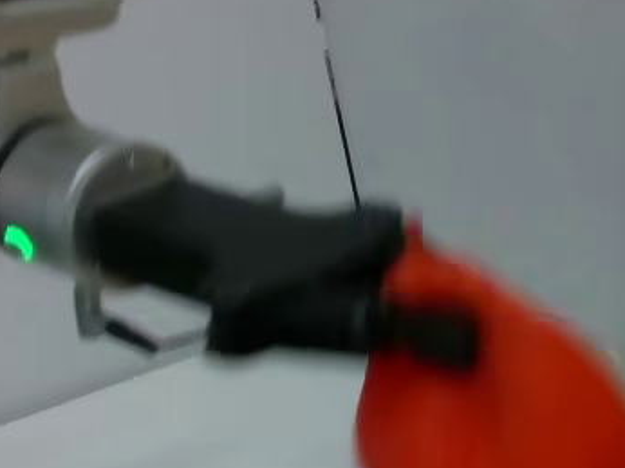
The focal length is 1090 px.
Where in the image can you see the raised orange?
(497,411)

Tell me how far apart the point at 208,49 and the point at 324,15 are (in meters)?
0.110

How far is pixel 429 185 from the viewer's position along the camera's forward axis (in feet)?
3.008

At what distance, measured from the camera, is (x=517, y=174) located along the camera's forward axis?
2.641 ft

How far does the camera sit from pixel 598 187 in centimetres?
72.8

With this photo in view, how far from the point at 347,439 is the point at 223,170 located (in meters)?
0.335

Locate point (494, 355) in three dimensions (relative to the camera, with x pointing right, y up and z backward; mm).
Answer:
(60, -40, -356)

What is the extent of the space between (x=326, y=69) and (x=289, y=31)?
0.048 meters

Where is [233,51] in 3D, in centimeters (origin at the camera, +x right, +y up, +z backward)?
(-6.8, 15.8, -97.0)

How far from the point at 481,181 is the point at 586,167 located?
12.6 cm

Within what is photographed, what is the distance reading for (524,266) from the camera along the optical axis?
82.9 centimetres

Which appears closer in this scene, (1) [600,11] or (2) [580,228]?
(1) [600,11]

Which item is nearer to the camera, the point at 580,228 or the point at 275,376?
the point at 580,228

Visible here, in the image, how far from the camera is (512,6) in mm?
756

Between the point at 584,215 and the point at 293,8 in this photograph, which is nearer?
the point at 584,215

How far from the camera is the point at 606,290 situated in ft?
2.473

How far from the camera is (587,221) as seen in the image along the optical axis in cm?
74.9

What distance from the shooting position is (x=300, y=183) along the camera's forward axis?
3.325 ft
